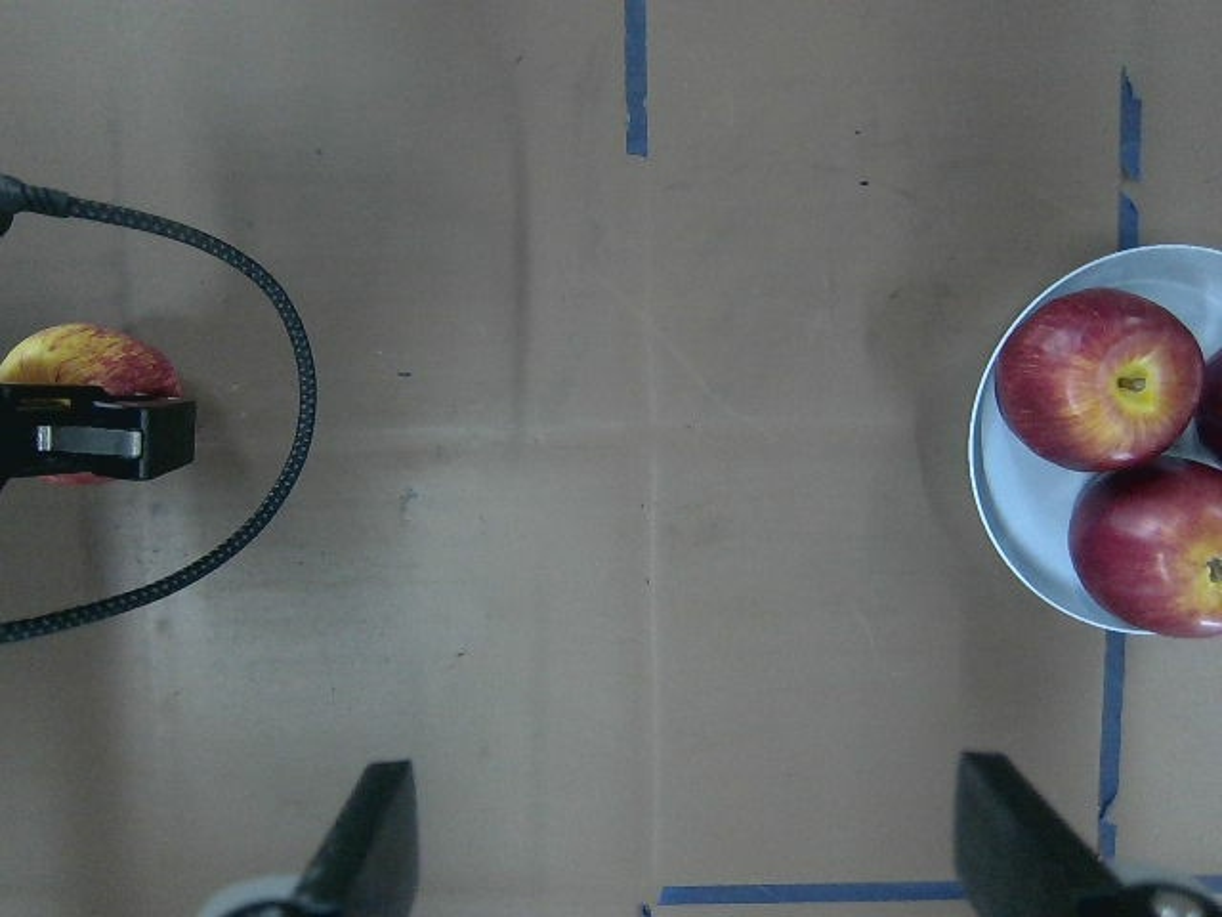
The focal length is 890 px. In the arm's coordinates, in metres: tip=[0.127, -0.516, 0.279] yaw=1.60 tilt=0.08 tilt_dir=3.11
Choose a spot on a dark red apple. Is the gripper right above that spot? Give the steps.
Dark red apple: pixel (1100, 373)
Where the gripper would land: (642, 564)
Gap right in the picture ≈ 0.188 m
Gap up in the picture ≈ 0.086 m
Picture right, in the arm's axes = (cos(yaw), sin(yaw)) = (cos(1.60), sin(1.60)) = (-0.029, 1.000)
Picture up, in the arm's axes = (-sin(yaw), cos(yaw)) = (-1.000, -0.029)
Move = gap right × picture right + gap up × picture up = 0.188 × (-0.029, 1.000) + 0.086 × (-1.000, -0.029) = (-0.091, 0.186) m
Goal = tip + move = (0.127, -0.516) + (-0.091, 0.186) = (0.036, -0.330) m
Length of the move = √((-0.091)² + 0.186²) = 0.207 m
Lined up (within 0.02 m)? 0.207 ≥ 0.02, so no
